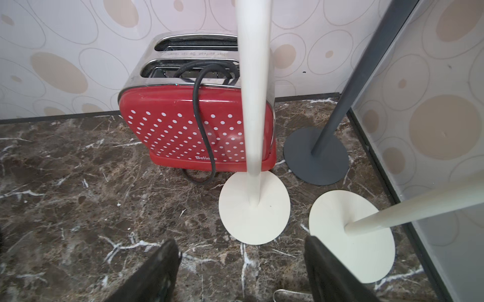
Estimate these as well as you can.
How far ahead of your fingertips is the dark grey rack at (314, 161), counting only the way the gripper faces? around 25.7 cm
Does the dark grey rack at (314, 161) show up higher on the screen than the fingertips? yes
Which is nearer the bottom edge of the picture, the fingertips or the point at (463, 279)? the point at (463, 279)
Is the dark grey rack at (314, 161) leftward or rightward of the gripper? right
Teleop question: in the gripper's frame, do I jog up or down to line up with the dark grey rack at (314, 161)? down
